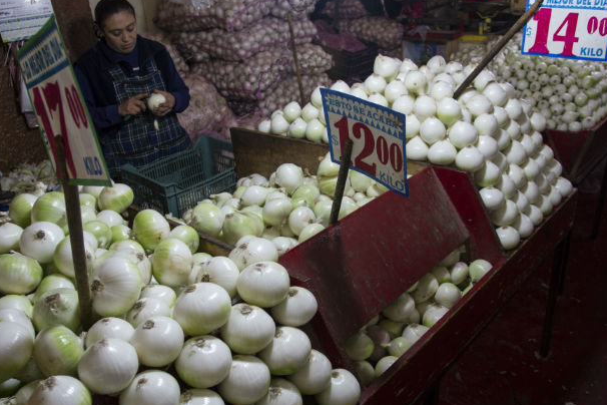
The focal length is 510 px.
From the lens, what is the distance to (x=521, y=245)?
2.27m

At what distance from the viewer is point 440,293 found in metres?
1.99

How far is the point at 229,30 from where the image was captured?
15.1 ft

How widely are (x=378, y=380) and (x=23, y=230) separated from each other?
1112 millimetres

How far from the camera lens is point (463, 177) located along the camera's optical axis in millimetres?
2142

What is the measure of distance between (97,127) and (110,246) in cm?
182

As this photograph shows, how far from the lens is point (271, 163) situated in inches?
109

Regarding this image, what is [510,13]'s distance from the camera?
632 centimetres

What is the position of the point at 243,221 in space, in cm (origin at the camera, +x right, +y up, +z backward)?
(-20, -6, -174)

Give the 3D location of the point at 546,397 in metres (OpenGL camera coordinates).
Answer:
(1.35, -1.08, -2.83)

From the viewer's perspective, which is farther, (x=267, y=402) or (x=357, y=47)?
(x=357, y=47)

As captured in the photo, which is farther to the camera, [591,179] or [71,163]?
[591,179]

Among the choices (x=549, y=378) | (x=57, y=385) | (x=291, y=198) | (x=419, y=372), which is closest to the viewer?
(x=57, y=385)

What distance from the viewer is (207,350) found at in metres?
1.15

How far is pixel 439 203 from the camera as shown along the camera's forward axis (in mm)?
2089

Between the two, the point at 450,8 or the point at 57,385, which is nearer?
the point at 57,385

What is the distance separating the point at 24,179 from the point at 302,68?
2969 mm

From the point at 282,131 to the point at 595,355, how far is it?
92.9 inches

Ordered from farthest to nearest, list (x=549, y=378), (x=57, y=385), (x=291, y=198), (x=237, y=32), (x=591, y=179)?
(x=591, y=179), (x=237, y=32), (x=549, y=378), (x=291, y=198), (x=57, y=385)

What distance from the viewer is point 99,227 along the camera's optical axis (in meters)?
1.61

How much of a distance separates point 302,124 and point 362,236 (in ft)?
3.47

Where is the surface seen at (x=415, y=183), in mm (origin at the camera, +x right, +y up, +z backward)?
(444, 74, -2031)

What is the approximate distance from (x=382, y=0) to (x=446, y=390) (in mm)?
5588
